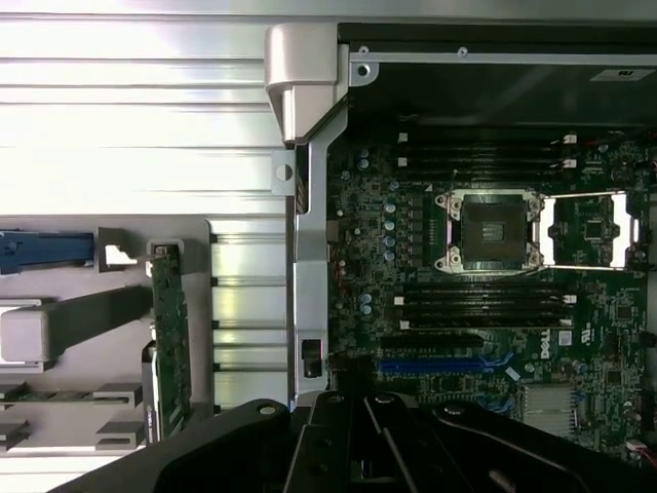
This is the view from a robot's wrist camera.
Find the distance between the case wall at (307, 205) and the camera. ~21.8 cm.
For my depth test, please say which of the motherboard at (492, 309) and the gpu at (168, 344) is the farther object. The motherboard.
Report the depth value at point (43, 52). ~36.3 cm.
